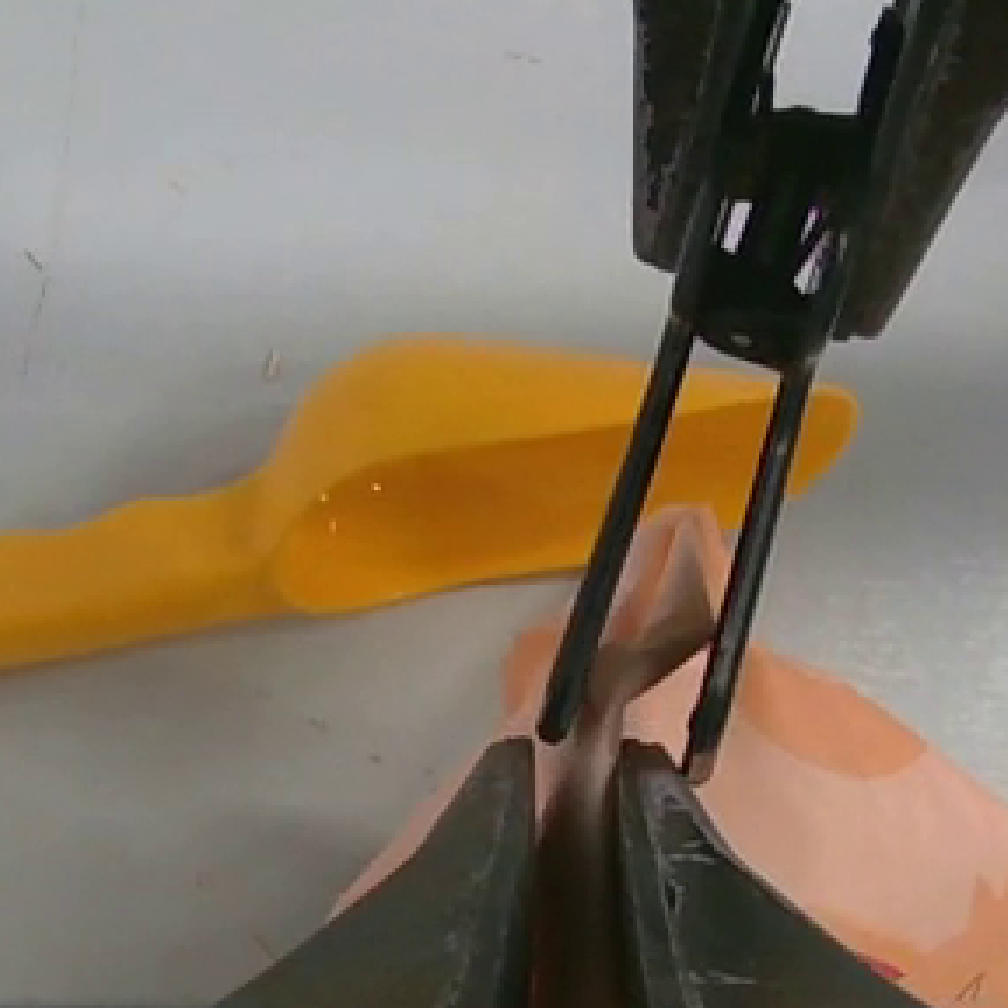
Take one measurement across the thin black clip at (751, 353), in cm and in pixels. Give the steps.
Actual size ≈ 1.6 cm
Edges: (666, 331), (815, 371)
Size in the image = √((815 − 666)² + (371 − 331)²) = 154 px
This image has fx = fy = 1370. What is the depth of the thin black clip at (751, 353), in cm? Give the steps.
Distance from the camera = focal length × actual size ÷ size in the image = 1370 × 1.6 ÷ 154 = 14.2 cm
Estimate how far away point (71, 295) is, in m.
0.32
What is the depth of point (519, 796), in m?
0.13
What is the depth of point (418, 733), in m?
0.30
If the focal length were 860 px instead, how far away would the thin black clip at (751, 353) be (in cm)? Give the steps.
Distance from the camera = focal length × actual size ÷ size in the image = 860 × 1.6 ÷ 154 = 8.9 cm
